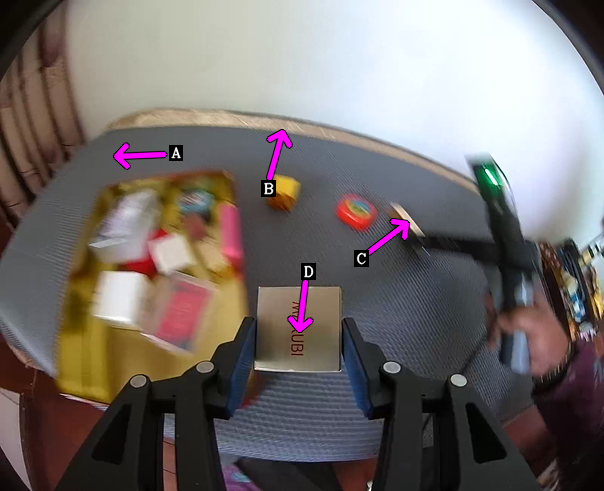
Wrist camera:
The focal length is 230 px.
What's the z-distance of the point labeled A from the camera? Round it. Its depth is about 32 cm.
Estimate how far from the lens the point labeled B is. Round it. That's 42 cm.
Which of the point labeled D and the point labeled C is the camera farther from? My answer is the point labeled C.
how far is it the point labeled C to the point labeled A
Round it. Looks like 52 cm.
